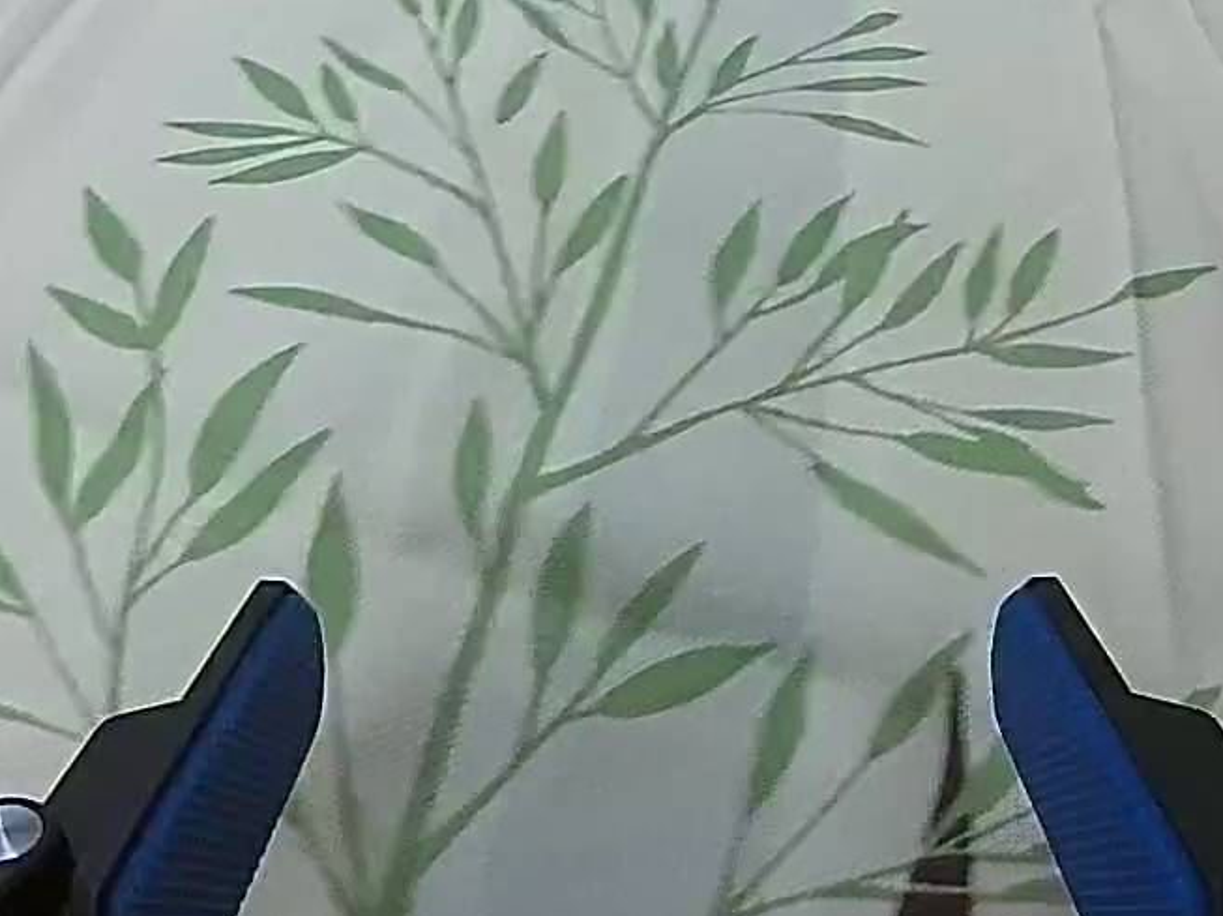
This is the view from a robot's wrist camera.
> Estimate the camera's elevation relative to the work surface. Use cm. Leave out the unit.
12.9
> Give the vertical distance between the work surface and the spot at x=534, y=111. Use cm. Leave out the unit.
0.0
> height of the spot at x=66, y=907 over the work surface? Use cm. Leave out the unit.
4.7
